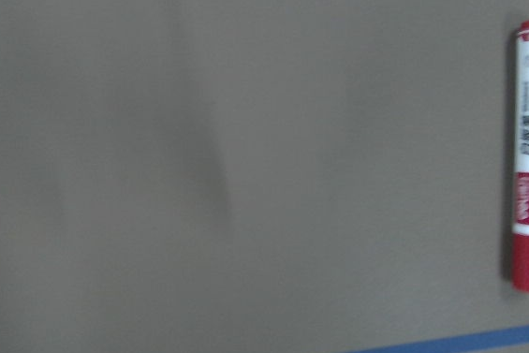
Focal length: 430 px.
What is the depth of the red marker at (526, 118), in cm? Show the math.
Real size ≈ 14.6 cm
Edge pixels: (526, 22), (526, 291)
Size in the image = 291 - 22 = 269 px
Depth = focal length * real size / size in the image = 430 * 14.6 / 269 = 23.3 cm
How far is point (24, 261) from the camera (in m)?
0.233
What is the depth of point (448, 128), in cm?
23.6
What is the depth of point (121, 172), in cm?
23.2
